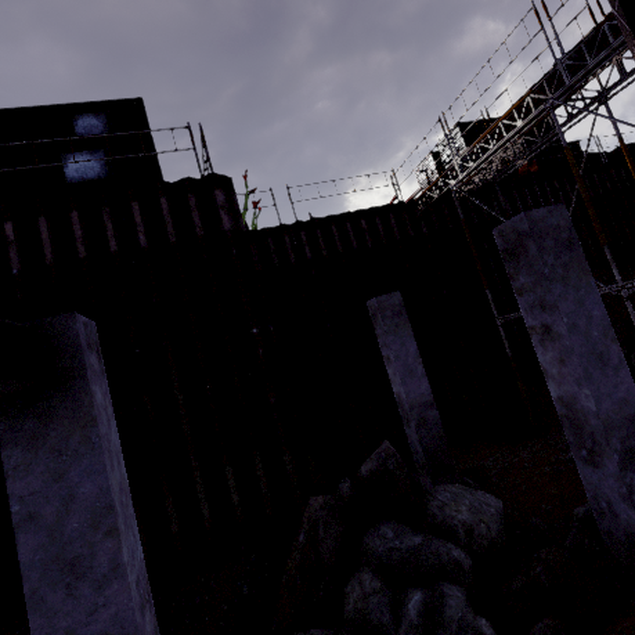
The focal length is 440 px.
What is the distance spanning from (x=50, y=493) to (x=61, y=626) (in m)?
0.84

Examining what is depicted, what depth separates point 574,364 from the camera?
14.9 feet

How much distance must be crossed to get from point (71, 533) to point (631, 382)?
5287 mm

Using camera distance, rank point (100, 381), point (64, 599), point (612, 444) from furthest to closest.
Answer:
point (612, 444), point (100, 381), point (64, 599)

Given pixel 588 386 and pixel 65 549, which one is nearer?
pixel 65 549

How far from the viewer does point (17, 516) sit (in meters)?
3.37

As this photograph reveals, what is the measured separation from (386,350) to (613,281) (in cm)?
1030

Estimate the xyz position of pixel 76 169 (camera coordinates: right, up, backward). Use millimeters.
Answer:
(-5618, 3568, -10714)

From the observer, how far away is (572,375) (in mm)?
4637

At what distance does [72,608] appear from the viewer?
3.37m

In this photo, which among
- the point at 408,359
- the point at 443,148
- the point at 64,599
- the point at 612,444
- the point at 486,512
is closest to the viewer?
the point at 64,599

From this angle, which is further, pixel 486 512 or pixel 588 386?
pixel 486 512

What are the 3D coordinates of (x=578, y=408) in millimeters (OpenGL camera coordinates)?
(2857, -970, -4681)

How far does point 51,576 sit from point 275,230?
10782mm

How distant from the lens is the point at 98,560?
3431 mm

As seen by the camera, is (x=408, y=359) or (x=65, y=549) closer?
(x=65, y=549)

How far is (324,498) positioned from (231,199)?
19.0 feet

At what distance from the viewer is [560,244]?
15.3 feet

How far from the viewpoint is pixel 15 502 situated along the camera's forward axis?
338cm

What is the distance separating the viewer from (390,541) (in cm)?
576

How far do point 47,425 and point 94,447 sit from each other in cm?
36

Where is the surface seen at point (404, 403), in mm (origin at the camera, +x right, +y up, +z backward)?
(1897, -1756, -9442)

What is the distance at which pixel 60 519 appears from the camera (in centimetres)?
342
